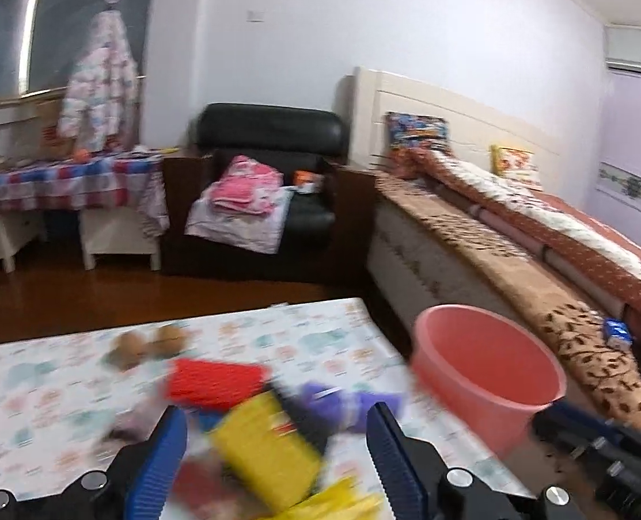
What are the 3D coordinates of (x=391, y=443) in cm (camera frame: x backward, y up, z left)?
(-9.1, -5.1, -2.2)

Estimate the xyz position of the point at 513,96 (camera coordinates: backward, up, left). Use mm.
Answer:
(-2130, 1249, -1420)

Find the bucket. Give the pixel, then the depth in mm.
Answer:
(484, 374), 517 mm

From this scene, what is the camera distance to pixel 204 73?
1.846 metres

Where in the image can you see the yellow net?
[268,455]

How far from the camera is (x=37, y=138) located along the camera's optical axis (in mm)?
1650

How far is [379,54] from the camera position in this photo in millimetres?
1960

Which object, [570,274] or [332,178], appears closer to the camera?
[570,274]

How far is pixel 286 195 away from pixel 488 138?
150.3 cm

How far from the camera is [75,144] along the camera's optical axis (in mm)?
1406

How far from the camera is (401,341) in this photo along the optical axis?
1.343 m

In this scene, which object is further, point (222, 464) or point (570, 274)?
point (570, 274)

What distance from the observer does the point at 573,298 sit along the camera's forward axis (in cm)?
69.7

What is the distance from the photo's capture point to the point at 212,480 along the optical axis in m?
0.210

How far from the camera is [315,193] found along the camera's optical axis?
1.712 m

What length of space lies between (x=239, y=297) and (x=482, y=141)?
1.853 m

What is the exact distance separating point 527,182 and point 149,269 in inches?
92.40

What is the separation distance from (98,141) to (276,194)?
930 millimetres

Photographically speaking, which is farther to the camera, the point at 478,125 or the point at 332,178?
the point at 478,125
